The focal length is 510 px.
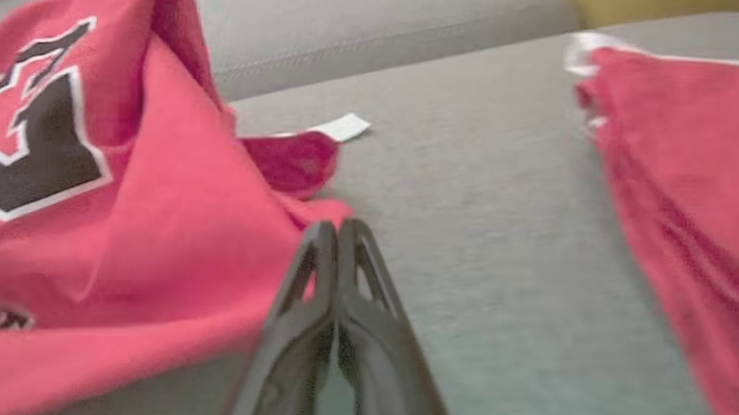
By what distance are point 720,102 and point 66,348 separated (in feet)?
0.73

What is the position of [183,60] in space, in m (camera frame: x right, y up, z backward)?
(-0.064, 0.050, -0.170)

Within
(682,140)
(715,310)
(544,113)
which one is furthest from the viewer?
(544,113)

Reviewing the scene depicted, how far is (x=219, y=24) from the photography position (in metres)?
0.51

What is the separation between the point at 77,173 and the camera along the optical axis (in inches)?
5.58

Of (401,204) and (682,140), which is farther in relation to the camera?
(401,204)

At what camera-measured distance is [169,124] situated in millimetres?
145

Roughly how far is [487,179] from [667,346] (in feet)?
0.31

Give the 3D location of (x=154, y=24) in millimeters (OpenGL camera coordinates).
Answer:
(-74, 63, -170)

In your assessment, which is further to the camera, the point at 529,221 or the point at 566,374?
the point at 529,221

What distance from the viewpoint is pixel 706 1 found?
1.467ft

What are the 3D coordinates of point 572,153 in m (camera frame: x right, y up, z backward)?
(0.091, 0.025, -0.238)

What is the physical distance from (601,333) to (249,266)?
11.2 cm

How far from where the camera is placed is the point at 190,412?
6.18 inches

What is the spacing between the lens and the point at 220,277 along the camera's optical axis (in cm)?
12.7

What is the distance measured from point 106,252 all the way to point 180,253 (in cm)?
2.0

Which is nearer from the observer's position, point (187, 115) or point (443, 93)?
point (187, 115)

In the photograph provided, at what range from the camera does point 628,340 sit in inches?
6.45

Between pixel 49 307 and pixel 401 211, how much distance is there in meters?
0.13

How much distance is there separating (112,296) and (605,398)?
139mm

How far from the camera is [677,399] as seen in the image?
149 mm

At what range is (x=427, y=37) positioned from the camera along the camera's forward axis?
1.564 ft

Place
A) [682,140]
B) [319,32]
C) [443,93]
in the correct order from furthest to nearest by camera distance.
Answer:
[319,32], [443,93], [682,140]
